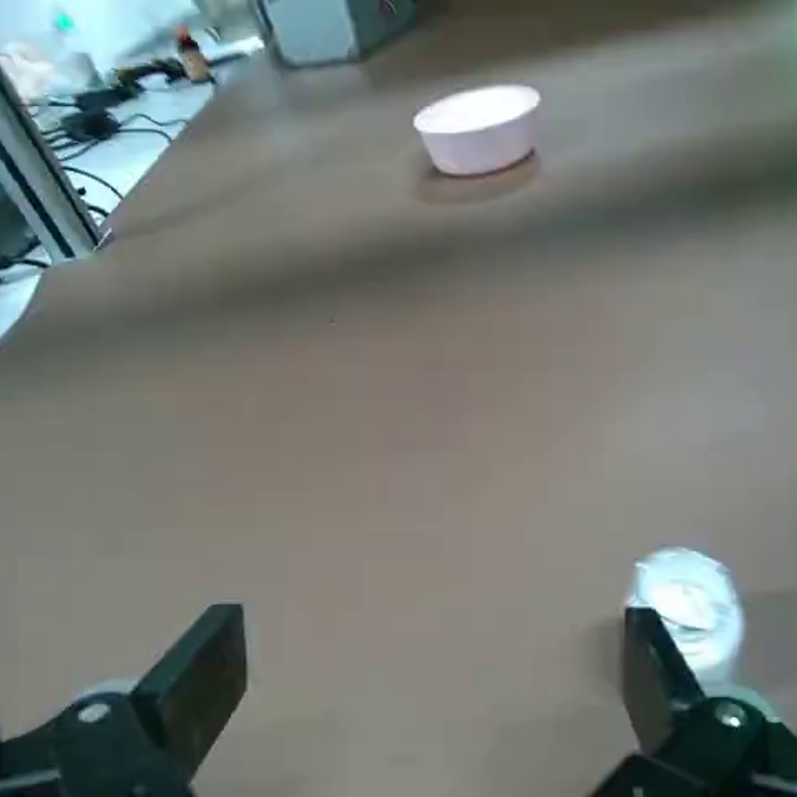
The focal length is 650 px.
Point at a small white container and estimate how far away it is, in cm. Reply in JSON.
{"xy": [479, 136], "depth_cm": 56.6}
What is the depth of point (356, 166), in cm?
68.6
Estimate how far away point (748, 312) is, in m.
0.367
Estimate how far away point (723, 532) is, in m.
0.261
